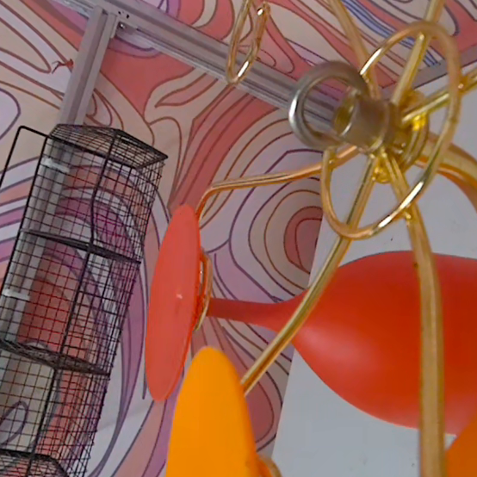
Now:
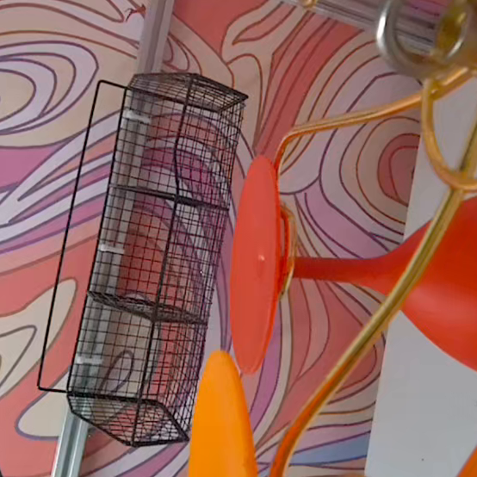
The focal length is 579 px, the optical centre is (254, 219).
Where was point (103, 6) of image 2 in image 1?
[31, 56]
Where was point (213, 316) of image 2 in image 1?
[117, 366]
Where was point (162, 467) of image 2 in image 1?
out of view
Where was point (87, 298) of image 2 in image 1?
out of view
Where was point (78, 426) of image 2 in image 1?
out of view
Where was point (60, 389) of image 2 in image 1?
out of view
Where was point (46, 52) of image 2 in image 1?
out of view
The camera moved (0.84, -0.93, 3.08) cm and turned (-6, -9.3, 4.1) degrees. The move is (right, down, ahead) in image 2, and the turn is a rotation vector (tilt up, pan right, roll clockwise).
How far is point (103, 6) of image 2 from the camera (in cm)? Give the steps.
In image 1: (31, 56)
Lens distortion: small, but non-square pixels can throw off triangulation
Estimated depth ≈ 73.2 cm
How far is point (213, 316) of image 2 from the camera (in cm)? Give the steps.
In image 1: (117, 366)
Lens distortion: small, but non-square pixels can throw off triangulation
Estimated depth ≈ 74.0 cm
